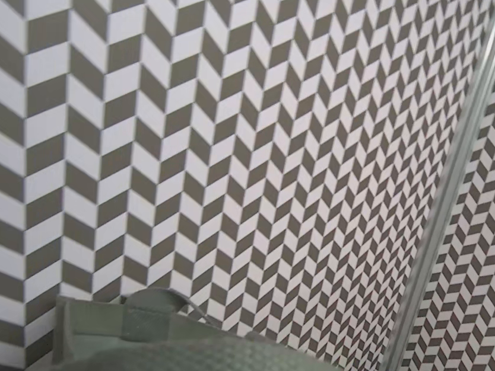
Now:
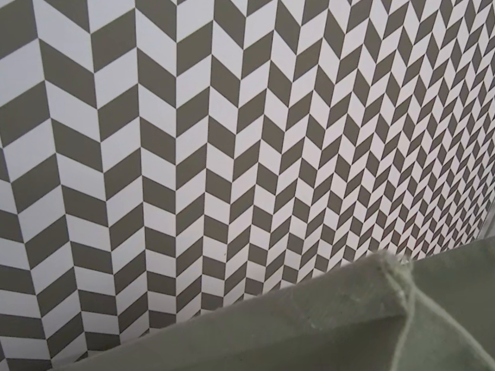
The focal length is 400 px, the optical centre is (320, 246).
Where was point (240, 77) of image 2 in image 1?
[98, 176]
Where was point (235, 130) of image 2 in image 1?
[95, 223]
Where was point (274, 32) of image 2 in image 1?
[133, 140]
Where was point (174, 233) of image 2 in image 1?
[24, 321]
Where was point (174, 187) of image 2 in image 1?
[24, 275]
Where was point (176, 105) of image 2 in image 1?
[25, 199]
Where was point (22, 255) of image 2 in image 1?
out of view
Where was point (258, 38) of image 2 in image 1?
[116, 144]
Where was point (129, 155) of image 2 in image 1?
out of view
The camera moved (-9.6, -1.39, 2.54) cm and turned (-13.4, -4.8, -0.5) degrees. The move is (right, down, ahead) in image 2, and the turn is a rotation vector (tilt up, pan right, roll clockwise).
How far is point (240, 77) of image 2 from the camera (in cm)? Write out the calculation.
In image 1: (98, 176)
Lens distortion: small, but non-square pixels can throw off triangulation
Depth by eye ≈ 29.3 cm
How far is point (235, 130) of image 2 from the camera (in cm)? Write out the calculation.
In image 1: (95, 223)
Lens distortion: small, but non-square pixels can throw off triangulation
Depth by eye ≈ 31.3 cm
